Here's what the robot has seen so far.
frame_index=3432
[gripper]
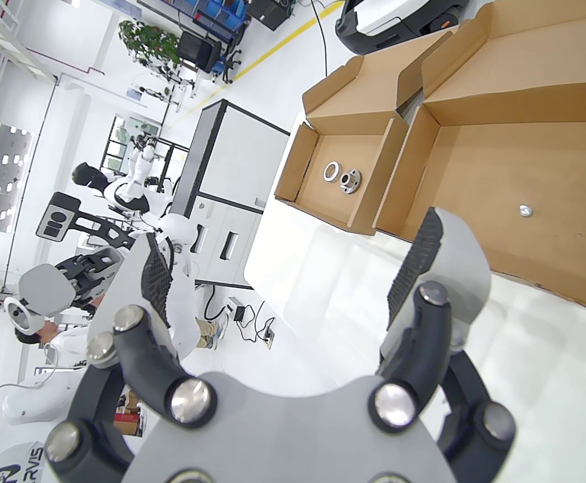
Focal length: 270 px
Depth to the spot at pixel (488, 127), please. 1.2 feet
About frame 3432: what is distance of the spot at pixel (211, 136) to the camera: 3.2 feet
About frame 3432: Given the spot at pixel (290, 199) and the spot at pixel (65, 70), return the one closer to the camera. the spot at pixel (290, 199)
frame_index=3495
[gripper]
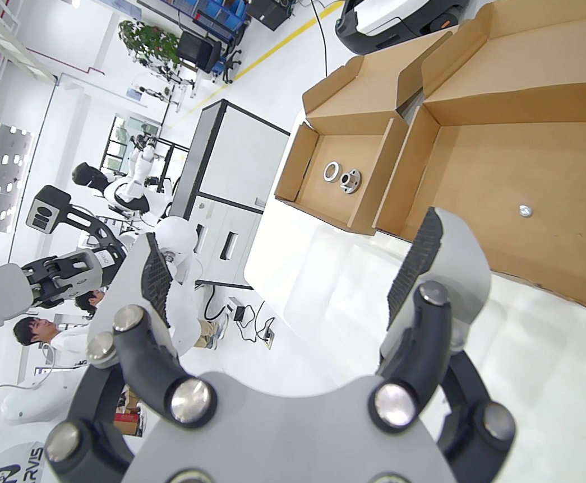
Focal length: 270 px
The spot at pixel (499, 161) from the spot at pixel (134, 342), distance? 1.5 feet
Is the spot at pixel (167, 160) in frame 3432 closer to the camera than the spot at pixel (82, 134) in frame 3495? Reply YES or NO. YES
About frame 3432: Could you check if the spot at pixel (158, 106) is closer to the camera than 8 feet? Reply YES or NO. NO
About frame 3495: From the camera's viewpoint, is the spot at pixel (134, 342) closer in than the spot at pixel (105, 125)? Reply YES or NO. YES
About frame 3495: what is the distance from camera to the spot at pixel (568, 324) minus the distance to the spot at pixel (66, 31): -13.3 feet
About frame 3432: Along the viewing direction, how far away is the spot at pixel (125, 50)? 15.8 feet
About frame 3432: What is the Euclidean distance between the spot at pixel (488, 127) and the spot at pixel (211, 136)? 2.8 feet
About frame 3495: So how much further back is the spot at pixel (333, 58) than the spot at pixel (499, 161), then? 5.5 feet
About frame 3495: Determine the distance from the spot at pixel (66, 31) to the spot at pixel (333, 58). 18.0 feet
